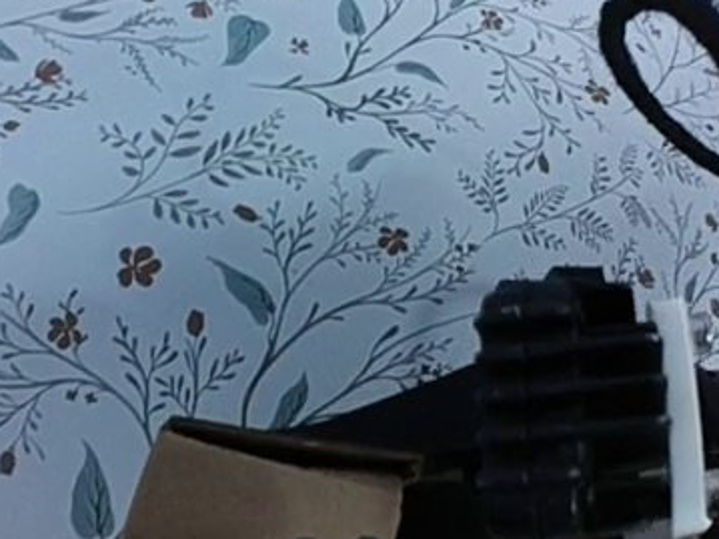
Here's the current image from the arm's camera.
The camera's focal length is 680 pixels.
Find the depth of pixel [425, 155]. In millimeters, please.

about 308 millimetres

Which is at less depth: pixel [263, 515] or pixel [155, 199]?

pixel [263, 515]

distance from pixel [155, 199] to pixel [637, 247]? In millimeters, please.

about 241 millimetres

How far is pixel [637, 247] from me, looking through this camera? In millimeters, please.

about 339 millimetres

how far is pixel [263, 515] from pixel [415, 65] in real life
In millimeters, please.

about 254 millimetres

Estimate depth: pixel [415, 65]. In millimeters, please.

about 328 millimetres

In this picture, how far from the camera is pixel [465, 155]? In millimeters, please.

about 317 millimetres

What's the camera's distance to pixel [475, 299]? In millimeters, please.

about 288 millimetres

